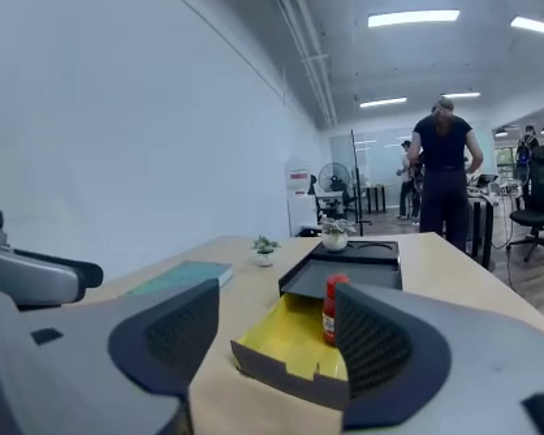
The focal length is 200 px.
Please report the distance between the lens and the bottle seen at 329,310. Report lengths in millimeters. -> around 266 mm
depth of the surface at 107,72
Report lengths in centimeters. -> around 46.6 cm
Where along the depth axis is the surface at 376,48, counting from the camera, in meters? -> around 2.871 m
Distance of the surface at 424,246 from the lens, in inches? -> around 22.8 in
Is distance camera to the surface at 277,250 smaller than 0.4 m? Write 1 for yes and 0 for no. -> 0
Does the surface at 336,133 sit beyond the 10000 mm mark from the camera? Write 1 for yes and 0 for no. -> 0
